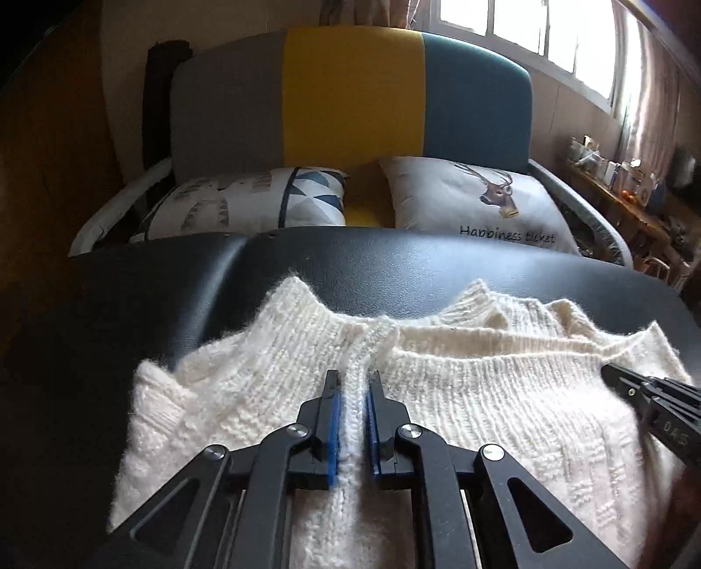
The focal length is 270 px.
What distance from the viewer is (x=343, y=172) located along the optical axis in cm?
67.4

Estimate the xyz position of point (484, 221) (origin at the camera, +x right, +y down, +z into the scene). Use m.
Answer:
(0.291, -0.183, 0.509)

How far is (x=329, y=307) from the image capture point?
19.4cm

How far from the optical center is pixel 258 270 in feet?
0.724

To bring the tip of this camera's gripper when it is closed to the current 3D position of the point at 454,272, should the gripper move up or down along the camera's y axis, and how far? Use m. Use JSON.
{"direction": "up", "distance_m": 0.064}

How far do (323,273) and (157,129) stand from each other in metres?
0.891

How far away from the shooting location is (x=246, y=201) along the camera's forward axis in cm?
48.0

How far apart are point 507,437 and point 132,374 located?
24.3cm

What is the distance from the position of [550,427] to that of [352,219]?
0.591 m

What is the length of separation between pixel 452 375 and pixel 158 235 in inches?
23.56

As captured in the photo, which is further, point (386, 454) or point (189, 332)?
point (189, 332)

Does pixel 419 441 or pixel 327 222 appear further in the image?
pixel 327 222

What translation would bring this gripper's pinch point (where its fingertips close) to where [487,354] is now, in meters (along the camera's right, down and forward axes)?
(0.083, -0.006, 0.015)

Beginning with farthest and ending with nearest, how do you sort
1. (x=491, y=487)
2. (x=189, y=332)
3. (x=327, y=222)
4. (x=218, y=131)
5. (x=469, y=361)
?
(x=218, y=131)
(x=327, y=222)
(x=189, y=332)
(x=469, y=361)
(x=491, y=487)

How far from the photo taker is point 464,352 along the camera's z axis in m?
0.147

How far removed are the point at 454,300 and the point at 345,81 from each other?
66.4 centimetres

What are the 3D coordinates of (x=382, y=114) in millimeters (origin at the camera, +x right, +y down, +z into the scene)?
(87, -506, 575)

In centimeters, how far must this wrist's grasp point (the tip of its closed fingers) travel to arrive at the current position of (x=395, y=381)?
2.4

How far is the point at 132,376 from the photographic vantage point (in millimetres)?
146

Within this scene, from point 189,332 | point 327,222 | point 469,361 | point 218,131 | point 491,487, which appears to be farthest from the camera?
point 218,131

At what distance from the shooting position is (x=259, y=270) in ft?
0.724

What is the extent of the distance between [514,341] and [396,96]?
69.7 cm

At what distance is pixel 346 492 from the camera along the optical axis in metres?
0.080

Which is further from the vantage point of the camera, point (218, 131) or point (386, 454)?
point (218, 131)

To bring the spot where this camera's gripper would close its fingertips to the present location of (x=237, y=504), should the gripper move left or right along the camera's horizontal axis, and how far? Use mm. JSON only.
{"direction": "left", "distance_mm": 31}

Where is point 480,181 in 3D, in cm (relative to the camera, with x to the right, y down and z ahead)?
(31.1, -29.6, 53.5)

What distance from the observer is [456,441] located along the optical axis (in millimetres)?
104
